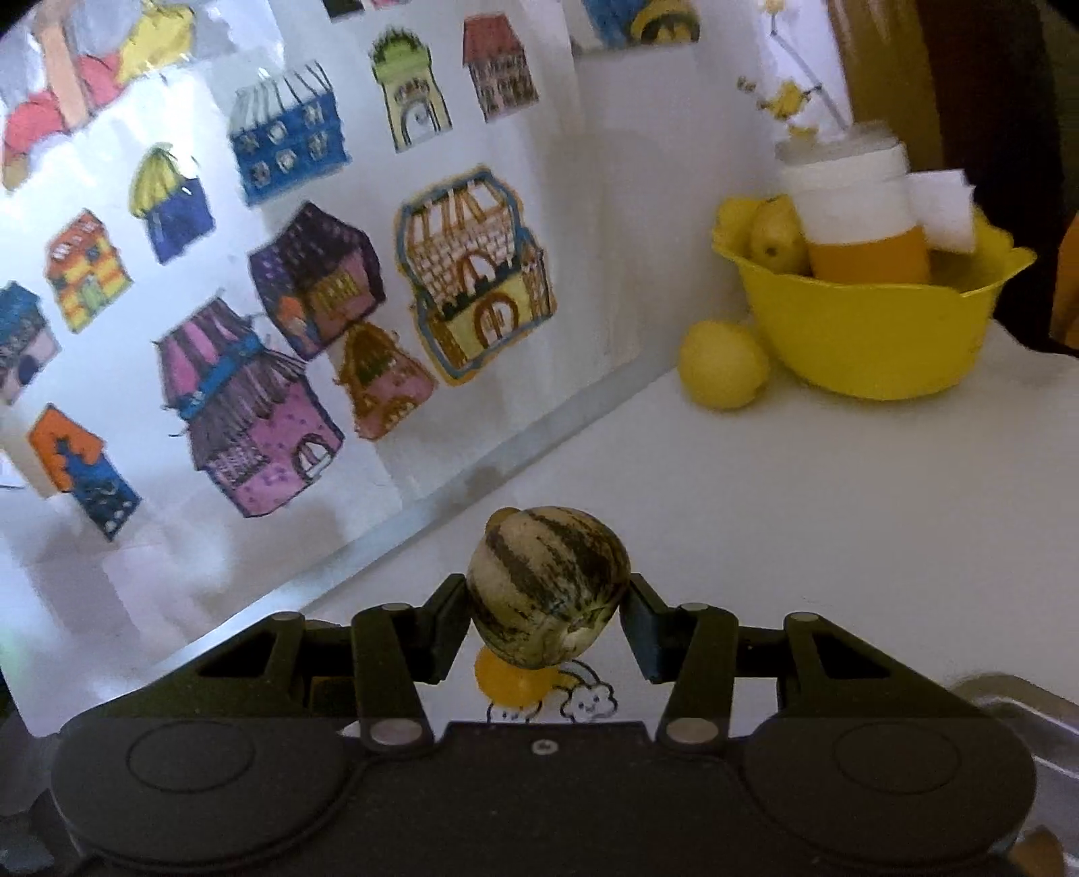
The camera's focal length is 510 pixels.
If the camera pans right, does the yellow bowl at [882, 342] leave the frame earlier or later than whatever is at the centre right now? later
Which direction, left or right, is a sideways-moving arm going if it passes over the yellow-green fruit at [725, 363] before the striped fruit at [548, 573]? left
Consider two claims. First: the striped fruit at [548, 573] is farther from the lens than the yellow-green fruit at [725, 363]. Second: the yellow-green fruit at [725, 363] is farther from the lens than the striped fruit at [548, 573]. Which one is wrong, the first claim or the second claim? the first claim
Interpolating halfway from the yellow-green fruit at [725, 363] toward the striped fruit at [548, 573], is the new point to the left or right of where you started? left
